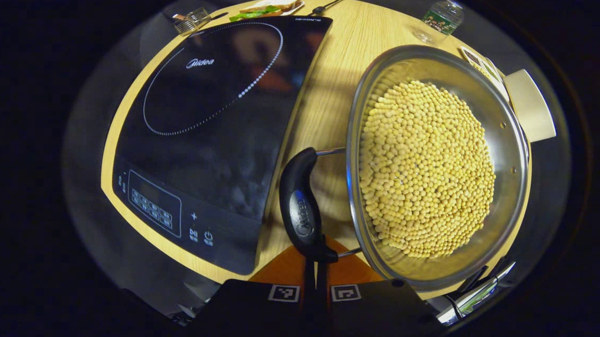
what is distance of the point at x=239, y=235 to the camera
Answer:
4.8 inches
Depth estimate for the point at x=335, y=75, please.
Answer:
5.7 inches
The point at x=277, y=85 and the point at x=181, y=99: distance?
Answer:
4.0 inches
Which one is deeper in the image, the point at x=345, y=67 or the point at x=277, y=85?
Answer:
the point at x=345, y=67
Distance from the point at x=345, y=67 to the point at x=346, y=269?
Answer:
8.1 inches
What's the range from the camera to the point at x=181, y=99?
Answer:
4.9 inches
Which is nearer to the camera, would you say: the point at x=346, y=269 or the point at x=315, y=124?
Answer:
the point at x=346, y=269
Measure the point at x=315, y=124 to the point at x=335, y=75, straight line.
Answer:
2.6 inches
